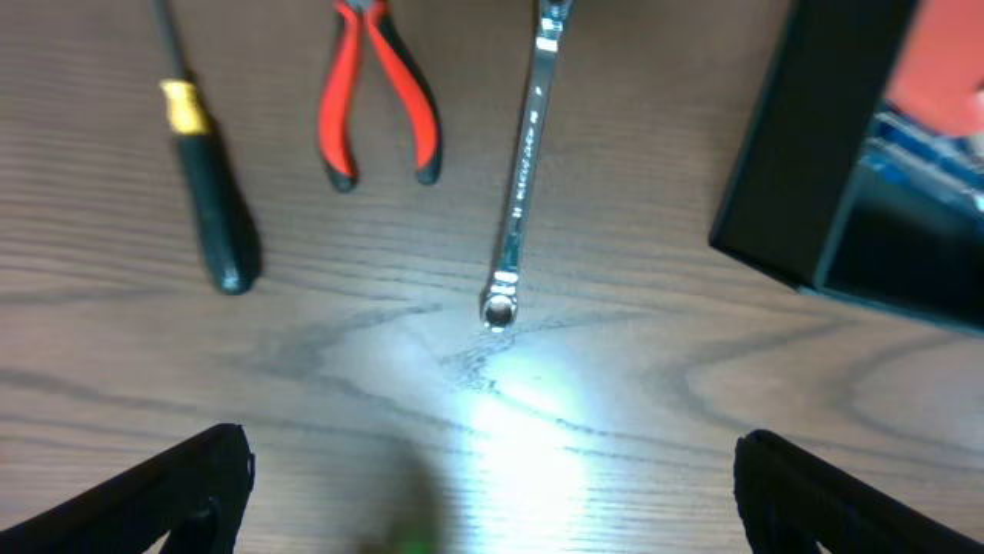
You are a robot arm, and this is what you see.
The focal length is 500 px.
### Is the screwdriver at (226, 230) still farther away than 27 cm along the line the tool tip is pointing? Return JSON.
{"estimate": false}

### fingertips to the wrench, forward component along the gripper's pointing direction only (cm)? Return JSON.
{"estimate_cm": 15.5}

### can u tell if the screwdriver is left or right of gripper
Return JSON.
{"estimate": "left"}

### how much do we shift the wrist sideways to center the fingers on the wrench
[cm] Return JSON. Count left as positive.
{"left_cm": -0.3}

